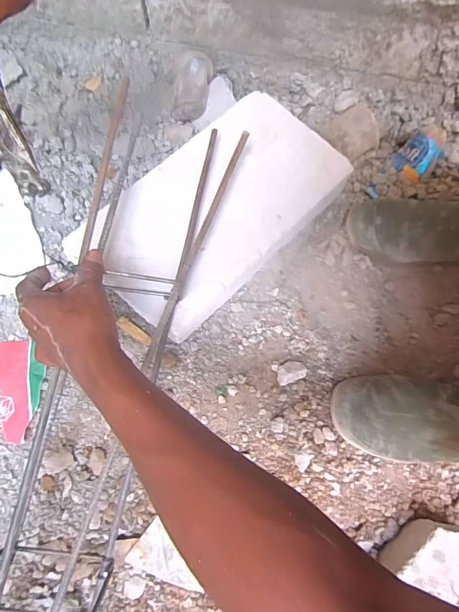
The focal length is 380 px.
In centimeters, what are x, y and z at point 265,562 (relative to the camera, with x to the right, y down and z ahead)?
(1.7, 12.1, 17.8)

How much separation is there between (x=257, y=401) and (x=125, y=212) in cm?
31.9

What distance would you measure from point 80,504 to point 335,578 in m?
0.406

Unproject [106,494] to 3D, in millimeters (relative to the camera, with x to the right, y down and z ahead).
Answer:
(-157, 241, 481)

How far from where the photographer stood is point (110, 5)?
592 millimetres

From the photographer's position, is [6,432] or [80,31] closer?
[6,432]

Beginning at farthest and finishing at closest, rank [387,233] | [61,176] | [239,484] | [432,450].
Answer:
[61,176], [387,233], [432,450], [239,484]

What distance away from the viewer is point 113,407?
10.53 inches

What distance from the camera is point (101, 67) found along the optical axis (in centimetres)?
64.7

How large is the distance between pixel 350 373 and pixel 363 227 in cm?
20.8

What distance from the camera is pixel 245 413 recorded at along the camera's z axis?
0.522 metres

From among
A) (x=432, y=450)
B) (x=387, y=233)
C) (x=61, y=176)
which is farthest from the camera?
(x=61, y=176)

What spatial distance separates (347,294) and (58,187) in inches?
18.57

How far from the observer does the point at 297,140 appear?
553 mm

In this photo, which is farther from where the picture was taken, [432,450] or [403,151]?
[403,151]

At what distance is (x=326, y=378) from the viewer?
52.0cm

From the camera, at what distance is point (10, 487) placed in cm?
48.1

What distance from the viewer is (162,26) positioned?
0.608 metres

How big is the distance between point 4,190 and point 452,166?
2.349ft

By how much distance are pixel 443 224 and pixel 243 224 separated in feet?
0.913

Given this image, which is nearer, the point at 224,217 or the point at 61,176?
the point at 224,217

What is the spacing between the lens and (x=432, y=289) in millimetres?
560

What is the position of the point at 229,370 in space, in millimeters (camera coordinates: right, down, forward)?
(0, 91, 535)
